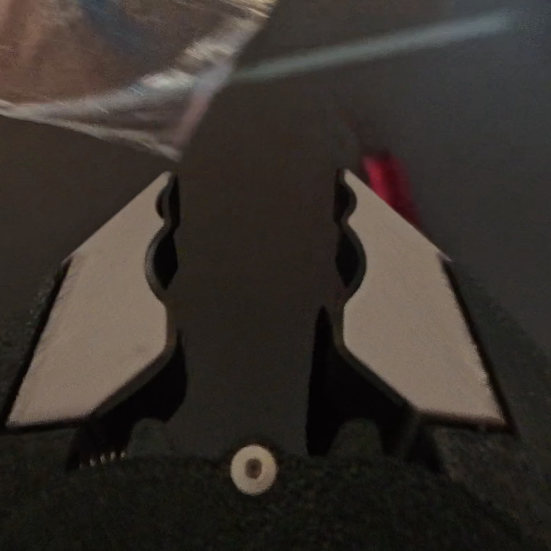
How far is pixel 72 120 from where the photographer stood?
21.4 cm

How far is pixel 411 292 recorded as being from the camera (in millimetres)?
86

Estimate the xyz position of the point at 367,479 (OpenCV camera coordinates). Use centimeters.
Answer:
(1.1, 2.5, 5.6)

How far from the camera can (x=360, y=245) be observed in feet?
0.321

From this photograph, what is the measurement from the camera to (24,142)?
0.699 feet

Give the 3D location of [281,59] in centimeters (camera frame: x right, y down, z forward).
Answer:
(0.4, -13.1, 22.0)

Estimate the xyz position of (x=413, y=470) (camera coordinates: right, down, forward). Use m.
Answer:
(0.018, 0.024, 0.057)

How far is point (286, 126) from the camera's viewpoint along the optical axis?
211 mm

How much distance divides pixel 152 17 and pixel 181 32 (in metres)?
0.024

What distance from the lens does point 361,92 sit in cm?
21.4

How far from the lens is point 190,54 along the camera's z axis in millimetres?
222

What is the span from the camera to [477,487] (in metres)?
0.060

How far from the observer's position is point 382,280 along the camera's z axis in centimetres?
8.9
